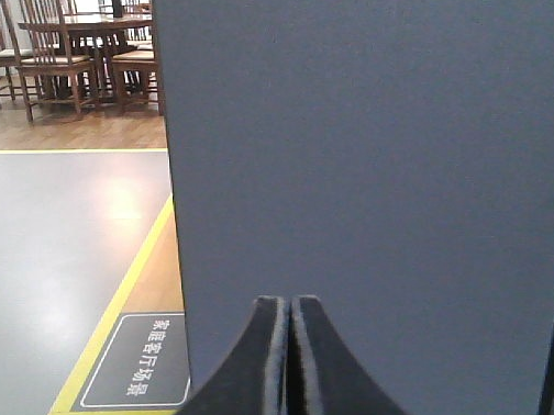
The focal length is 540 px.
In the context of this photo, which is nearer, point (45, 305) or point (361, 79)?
point (361, 79)

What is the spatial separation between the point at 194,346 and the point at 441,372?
0.255m

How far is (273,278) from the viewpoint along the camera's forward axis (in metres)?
0.530

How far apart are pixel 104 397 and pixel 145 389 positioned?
0.107 metres

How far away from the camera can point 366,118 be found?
473 millimetres

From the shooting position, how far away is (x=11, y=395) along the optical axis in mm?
1547

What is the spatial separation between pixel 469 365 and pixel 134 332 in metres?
1.385

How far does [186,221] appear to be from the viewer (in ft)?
1.680

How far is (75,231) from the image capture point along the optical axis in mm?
2451

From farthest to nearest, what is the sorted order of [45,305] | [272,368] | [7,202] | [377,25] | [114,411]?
[7,202] > [45,305] > [114,411] > [377,25] > [272,368]

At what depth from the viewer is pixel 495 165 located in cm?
48.3

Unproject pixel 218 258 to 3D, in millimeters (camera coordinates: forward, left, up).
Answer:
(524, 54, -49)

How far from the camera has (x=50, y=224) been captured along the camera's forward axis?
2529mm

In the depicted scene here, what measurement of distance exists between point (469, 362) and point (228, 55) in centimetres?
38.6

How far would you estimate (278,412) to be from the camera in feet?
0.271

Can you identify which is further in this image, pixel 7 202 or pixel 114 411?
pixel 7 202

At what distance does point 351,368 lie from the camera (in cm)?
8.9

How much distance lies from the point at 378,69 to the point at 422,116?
0.186ft

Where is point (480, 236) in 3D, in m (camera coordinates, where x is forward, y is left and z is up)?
(0.508, -0.192, -0.027)

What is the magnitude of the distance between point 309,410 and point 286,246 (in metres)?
0.442

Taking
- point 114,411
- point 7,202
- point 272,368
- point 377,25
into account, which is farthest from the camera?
point 7,202

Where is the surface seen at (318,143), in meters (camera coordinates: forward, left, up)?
(0.483, -0.038, 0.057)

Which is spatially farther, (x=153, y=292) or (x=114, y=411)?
(x=153, y=292)
